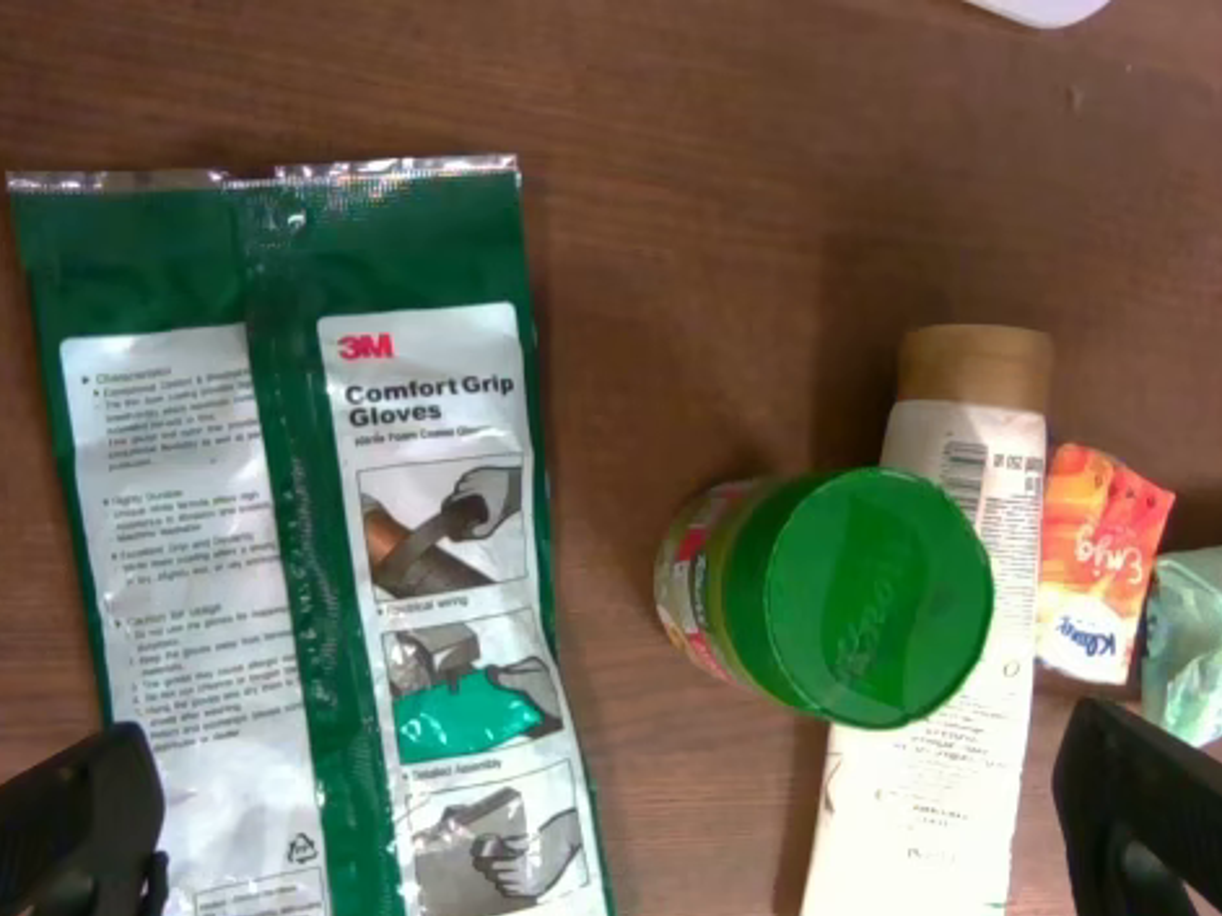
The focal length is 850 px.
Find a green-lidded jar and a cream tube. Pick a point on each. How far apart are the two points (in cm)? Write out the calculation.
Green-lidded jar: at (826, 592), depth ≈ 20.7 cm
Cream tube: at (911, 857), depth ≈ 27.4 cm
Offset across the image ≈ 10.8 cm
Depth offset = 27.4 - 20.7 = 6.7 cm
Straight-line distance = √(offset across the image² + depth offset²) = √(10.8² + 6.7²) = 12.7 cm
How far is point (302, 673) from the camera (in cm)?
24.3
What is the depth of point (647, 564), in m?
0.285
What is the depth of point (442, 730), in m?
0.246
